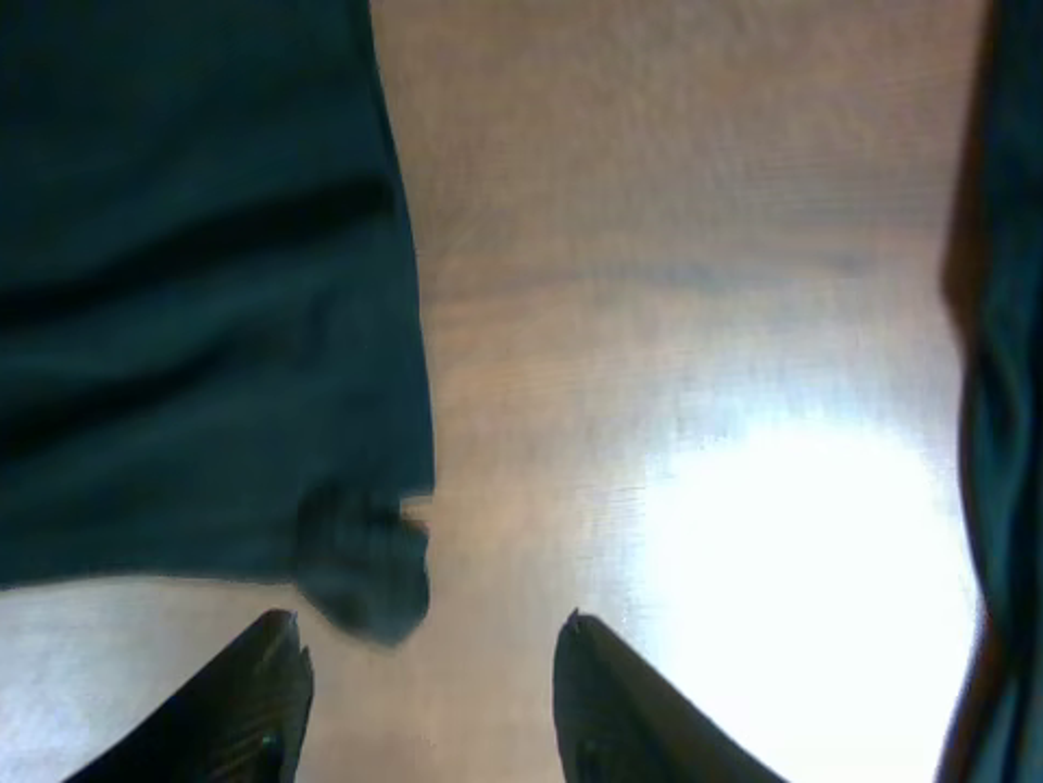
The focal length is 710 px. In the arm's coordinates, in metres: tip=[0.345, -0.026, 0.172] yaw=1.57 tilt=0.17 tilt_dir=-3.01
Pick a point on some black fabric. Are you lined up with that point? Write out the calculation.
Black fabric: pixel (85, 373)
Where the gripper would land: (443, 357)
Error right in the picture ≈ -0.141 m
Error up in the picture ≈ -0.008 m
Picture right, in the arm's axes = (cos(yaw), sin(yaw)) = (cos(1.57), sin(1.57)) = (0.001, 1.000)
Picture up, in the arm's axes = (-sin(yaw), cos(yaw)) = (-1.000, 0.001)
Move = error right × picture right + error up × picture up = -0.141 × (0.001, 1.000) + (-0.008) × (-1.000, 0.001) = (0.008, -0.141) m
Goal = tip + move = (0.345, -0.026) + (0.008, -0.141) = (0.353, -0.167) m
Distance to move = √(0.008² + (-0.141)²) = 0.141 m
Lined up (within 0.02 m)? 0.141 ≥ 0.02, so no
